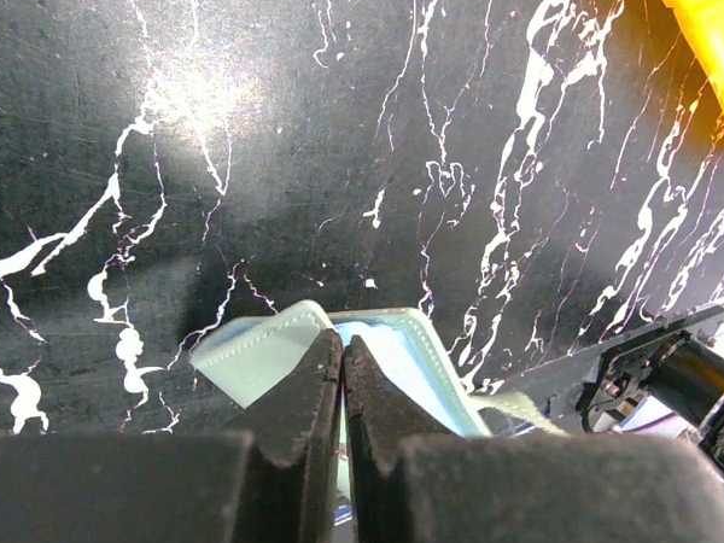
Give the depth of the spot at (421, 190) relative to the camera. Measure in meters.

0.211 meters.

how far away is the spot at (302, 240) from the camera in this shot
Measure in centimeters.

19.0 centimeters.

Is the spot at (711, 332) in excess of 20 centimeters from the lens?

Yes.

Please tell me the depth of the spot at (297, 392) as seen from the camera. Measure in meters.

0.094 meters.

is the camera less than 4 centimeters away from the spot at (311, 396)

No.

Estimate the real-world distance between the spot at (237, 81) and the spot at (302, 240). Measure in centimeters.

6.2 centimeters.

